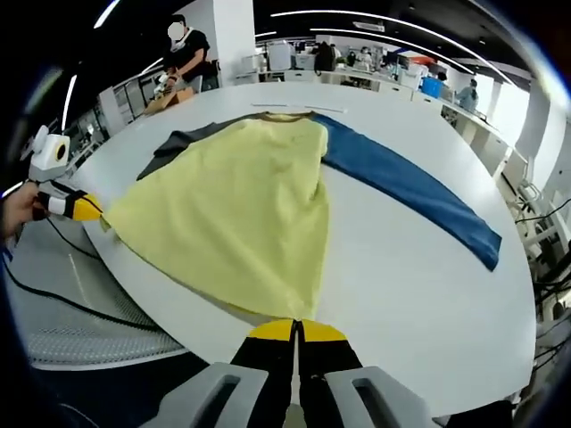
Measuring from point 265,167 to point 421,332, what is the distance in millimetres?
254

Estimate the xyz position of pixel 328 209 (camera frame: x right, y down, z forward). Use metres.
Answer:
(0.037, -0.023, 0.191)

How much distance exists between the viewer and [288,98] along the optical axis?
0.527m

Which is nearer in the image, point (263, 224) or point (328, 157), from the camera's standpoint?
point (263, 224)

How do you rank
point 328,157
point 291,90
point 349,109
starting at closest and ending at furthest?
1. point 328,157
2. point 349,109
3. point 291,90

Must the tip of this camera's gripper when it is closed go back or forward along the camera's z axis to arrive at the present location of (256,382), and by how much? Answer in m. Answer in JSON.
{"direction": "back", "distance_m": 0.078}

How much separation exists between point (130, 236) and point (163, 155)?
0.227 m

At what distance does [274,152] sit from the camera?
256mm

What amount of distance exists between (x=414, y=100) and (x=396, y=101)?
4.989 ft

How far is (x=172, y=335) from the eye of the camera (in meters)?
0.125

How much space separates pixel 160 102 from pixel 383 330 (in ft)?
4.994

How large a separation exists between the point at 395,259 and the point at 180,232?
22.6 cm

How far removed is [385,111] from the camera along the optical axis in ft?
1.505

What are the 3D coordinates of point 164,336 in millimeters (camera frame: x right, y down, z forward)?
(-115, 95, 121)

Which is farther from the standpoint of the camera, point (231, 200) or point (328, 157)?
point (328, 157)

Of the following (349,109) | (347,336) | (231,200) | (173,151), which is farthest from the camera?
(349,109)

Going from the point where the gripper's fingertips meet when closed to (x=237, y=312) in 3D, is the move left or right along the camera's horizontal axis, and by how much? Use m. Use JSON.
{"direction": "left", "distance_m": 0.056}

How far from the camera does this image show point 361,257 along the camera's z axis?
160 millimetres

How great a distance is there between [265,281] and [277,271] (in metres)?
0.013

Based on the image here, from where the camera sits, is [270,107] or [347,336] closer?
[347,336]

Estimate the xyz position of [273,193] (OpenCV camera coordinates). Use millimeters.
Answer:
(-21, -41, 208)

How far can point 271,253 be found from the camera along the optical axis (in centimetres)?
16.6

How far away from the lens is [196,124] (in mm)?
436

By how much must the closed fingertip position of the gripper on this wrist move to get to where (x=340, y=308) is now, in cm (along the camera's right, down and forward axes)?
(2.6, 0.6, 0.9)

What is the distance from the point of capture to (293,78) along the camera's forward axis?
5.820 feet

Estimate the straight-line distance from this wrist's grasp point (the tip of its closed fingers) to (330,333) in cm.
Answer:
4.2

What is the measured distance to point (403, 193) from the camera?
209 millimetres
